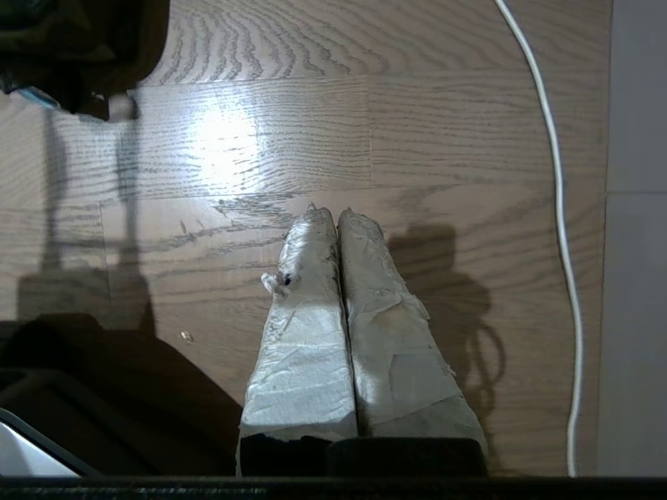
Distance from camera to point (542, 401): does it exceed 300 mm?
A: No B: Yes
B
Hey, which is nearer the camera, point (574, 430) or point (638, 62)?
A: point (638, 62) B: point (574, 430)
A
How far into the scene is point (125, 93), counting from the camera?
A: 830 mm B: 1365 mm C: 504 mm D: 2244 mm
C
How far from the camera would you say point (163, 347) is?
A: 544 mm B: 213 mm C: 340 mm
A
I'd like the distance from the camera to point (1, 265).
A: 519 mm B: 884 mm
A
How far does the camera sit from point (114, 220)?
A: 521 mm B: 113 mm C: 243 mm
A
